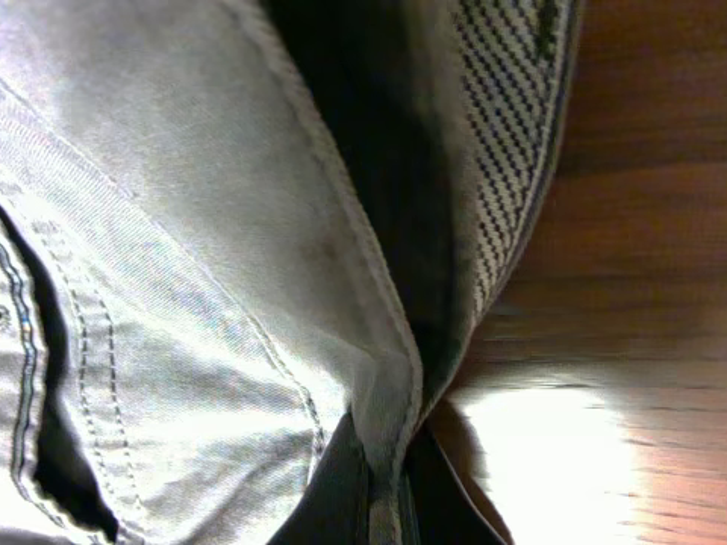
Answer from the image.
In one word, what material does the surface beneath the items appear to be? Wood
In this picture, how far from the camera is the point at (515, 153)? 7.3 centimetres
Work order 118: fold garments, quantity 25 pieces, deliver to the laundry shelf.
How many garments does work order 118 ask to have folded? Work order 118 asks for 25 pieces to be folded.
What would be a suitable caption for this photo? A close-up of a stitched garment pinched at the tip of a dark gripper.
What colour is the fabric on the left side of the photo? The fabric on the left is light grey.
